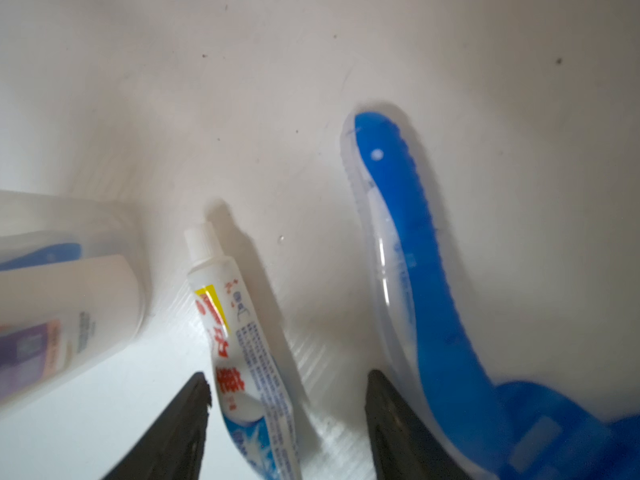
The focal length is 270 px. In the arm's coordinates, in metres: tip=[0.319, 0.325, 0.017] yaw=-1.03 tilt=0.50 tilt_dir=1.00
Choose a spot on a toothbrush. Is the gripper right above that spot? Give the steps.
Toothbrush: at (416, 249)
Spot straight below the gripper: (285, 387)
Offset right in the picture ~ 0.042 m
Offset up in the picture ~ 0.047 m
Picture right, in the arm's axes = (cos(yaw), sin(yaw)) = (cos(-1.03), sin(-1.03)) = (0.515, -0.857)
Picture up, in the arm's axes = (-sin(yaw), cos(yaw)) = (0.857, 0.515)
Move = offset right * picture right + offset up * picture up = 0.042 * (0.515, -0.857) + 0.047 * (0.857, 0.515) = (0.062, -0.012) m
Goal = tip + move = (0.319, 0.325) + (0.062, -0.012) = (0.381, 0.313) m
Distance to move = sqrt(0.062**2 + (-0.012)**2) = 0.063 m
Lined up (within 0.02 m)? 0.063 >= 0.02, so no
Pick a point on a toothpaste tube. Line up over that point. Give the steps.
Toothpaste tube: at (242, 332)
Spot straight below the gripper: (285, 387)
Offset right in the picture ~ -0.015 m
Offset up in the picture ~ 0.018 m
Picture right, in the arm's axes = (cos(yaw), sin(yaw)) = (cos(-1.03), sin(-1.03)) = (0.515, -0.857)
Picture up, in the arm's axes = (-sin(yaw), cos(yaw)) = (0.857, 0.515)
Move = offset right * picture right + offset up * picture up = -0.015 * (0.515, -0.857) + 0.018 * (0.857, 0.515) = (0.008, 0.022) m
Goal = tip + move = (0.319, 0.325) + (0.008, 0.022) = (0.327, 0.347) m
Distance to move = sqrt(0.008**2 + 0.022**2) = 0.023 m
Already lined up (within 0.02 m)? 0.023 >= 0.02, so no
